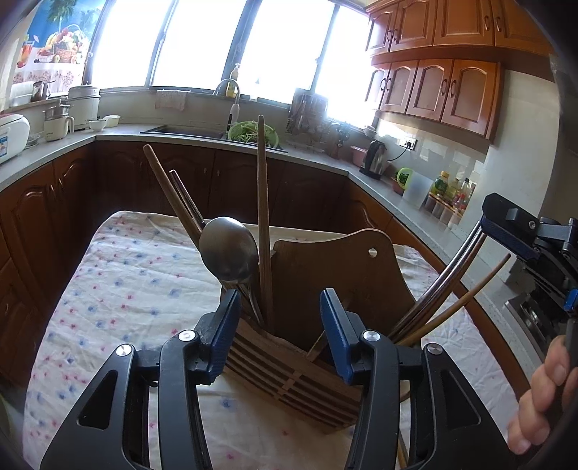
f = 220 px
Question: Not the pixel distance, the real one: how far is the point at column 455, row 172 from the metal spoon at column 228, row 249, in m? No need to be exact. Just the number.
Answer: 1.38

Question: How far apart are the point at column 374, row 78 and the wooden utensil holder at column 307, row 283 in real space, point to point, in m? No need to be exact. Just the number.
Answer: 1.83

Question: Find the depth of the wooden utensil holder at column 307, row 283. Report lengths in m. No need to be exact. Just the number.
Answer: 0.18

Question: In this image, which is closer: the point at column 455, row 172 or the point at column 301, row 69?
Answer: point at column 455, row 172

